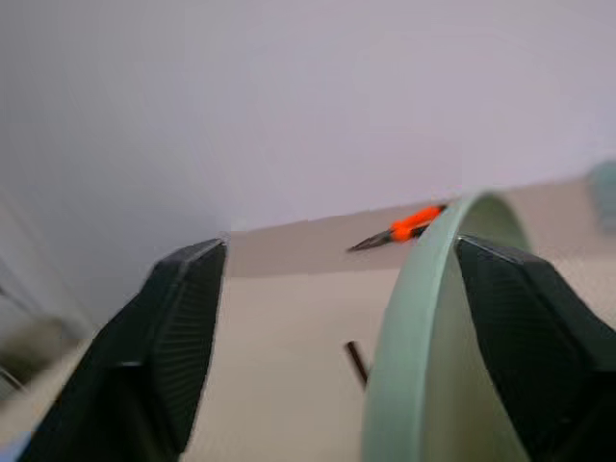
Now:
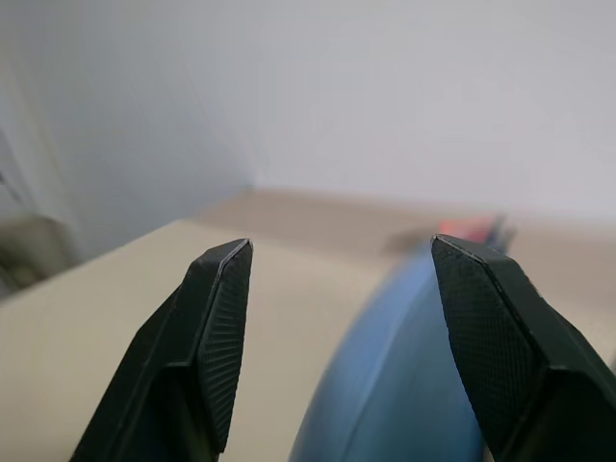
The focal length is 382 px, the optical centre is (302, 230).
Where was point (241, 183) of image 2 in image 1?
[213, 226]
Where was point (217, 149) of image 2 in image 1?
[182, 203]
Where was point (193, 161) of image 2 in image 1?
[166, 220]
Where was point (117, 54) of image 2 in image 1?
[70, 147]
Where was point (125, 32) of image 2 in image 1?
[70, 126]
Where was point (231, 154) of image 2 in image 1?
[196, 203]
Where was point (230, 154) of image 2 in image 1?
[195, 203]
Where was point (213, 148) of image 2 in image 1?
[178, 203]
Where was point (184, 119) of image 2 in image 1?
[145, 186]
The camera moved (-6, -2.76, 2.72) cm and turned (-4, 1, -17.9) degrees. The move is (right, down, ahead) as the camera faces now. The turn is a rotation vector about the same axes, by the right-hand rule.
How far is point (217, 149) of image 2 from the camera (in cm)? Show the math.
Same point in image 1: (182, 203)
Lens distortion: small
Corrected for the turn = (182, 203) rotated by (4, -1, 17.9) degrees = (192, 139)
Shift in x = 192 - 217 = -25 px
Pixels from centre = 192 - 302 = -110 px
Depth = (focal length · move right - pixels from centre · move ahead) / shift = (382 · (-6) - (-110) · 2.72) / (-25) = (-2292 - (-299.2)) / (-25) = -1992.8 / (-25) = 79.7 cm
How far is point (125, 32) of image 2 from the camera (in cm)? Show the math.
Same point in image 1: (70, 126)
Lens distortion: small
Corrected for the turn = (70, 126) rotated by (4, -1, 17.9) degrees = (103, 25)
Shift in x = 103 - 125 = -22 px
Pixels from centre = 103 - 302 = -199 px
Depth = (focal length · move right - pixels from centre · move ahead) / shift = (382 · (-6) - (-199) · 2.72) / (-22) = (-2292 - (-541.28)) / (-22) = -1750.72 / (-22) = 79.6 cm
